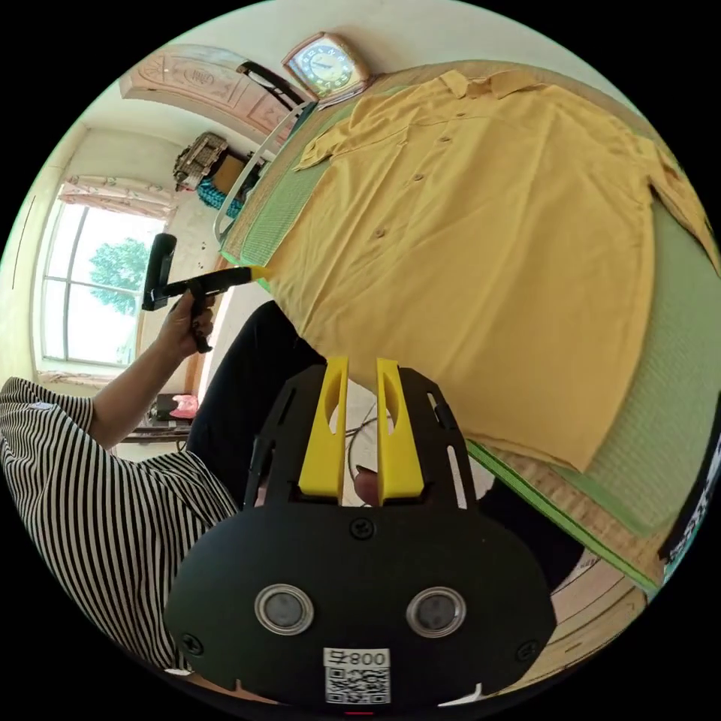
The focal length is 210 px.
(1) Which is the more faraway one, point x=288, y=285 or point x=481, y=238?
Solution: Point x=288, y=285.
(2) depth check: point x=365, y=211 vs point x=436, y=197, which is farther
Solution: Point x=365, y=211.
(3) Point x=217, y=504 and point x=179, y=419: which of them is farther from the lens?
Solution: Point x=179, y=419.
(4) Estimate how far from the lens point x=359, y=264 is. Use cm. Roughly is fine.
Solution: 23 cm.
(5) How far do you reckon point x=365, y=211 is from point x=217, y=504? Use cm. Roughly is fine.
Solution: 41 cm.
